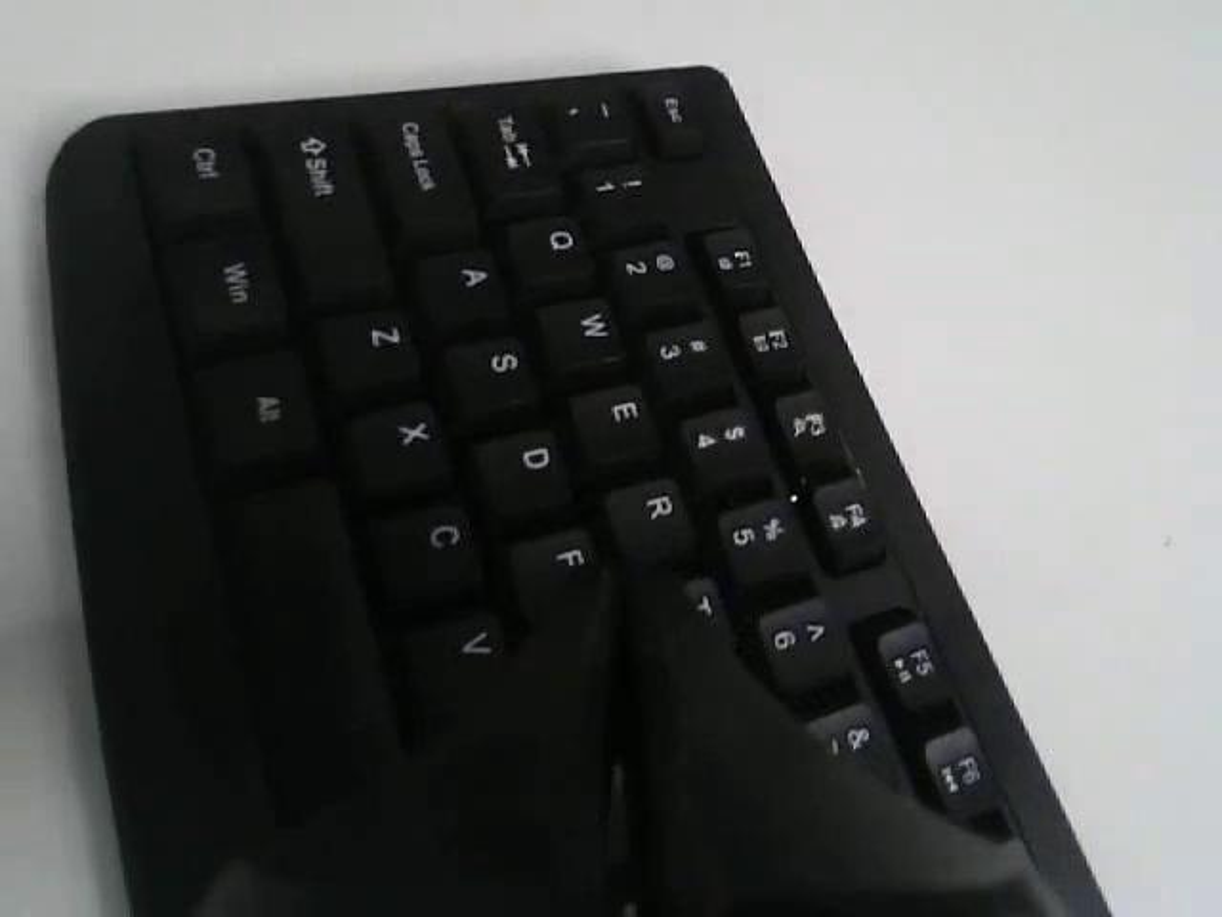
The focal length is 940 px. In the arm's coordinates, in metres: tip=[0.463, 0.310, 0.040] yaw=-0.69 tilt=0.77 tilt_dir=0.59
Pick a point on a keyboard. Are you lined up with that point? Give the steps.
Keyboard: pixel (380, 346)
Spot straight below the gripper: (558, 705)
Gap right in the picture: about -0.033 m
Gap up in the picture: about 0.059 m
Picture right, in the arm's axes = (cos(yaw), sin(yaw)) = (cos(-0.69), sin(-0.69)) = (0.771, -0.637)
Picture up, in the arm's axes = (-sin(yaw), cos(yaw)) = (0.637, 0.771)
Move = gap right * picture right + gap up * picture up = -0.033 * (0.771, -0.637) + 0.059 * (0.637, 0.771) = (0.012, 0.067) m
Target = tip + move = (0.463, 0.310) + (0.012, 0.067) = (0.475, 0.377) m
Distance to move = sqrt(0.012^2 + 0.067^2) = 0.068 m
Lined up (within 0.02 m)? 0.068 >= 0.02, so no
